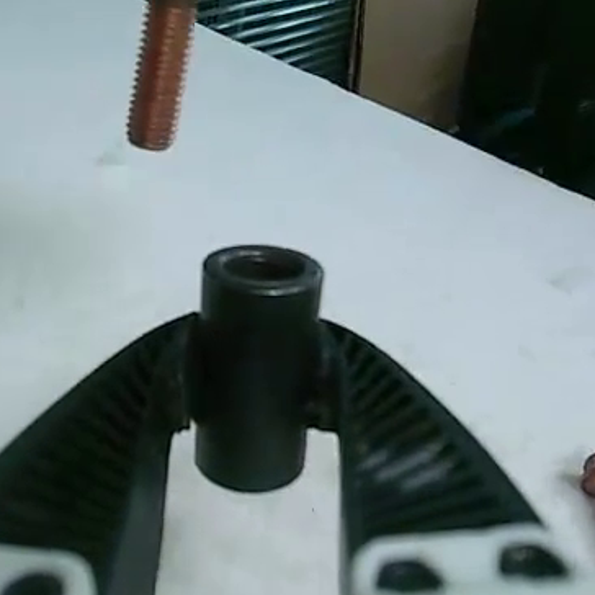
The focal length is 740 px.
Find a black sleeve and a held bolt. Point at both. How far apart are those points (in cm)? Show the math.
Black sleeve: at (262, 366), depth ≈ 11.8 cm
Held bolt: at (165, 20), depth ≈ 12.2 cm
Difference in the image plane ≈ 5.9 cm
Depth difference = 12.2 − 11.8 = 0.4 cm
Straight-line distance = √(difference in the image plane² + depth difference²) = √(5.9² + 0.4²) = 5.9 cm
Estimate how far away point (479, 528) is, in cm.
8.4
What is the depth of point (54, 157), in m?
0.394
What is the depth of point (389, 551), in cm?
7.8
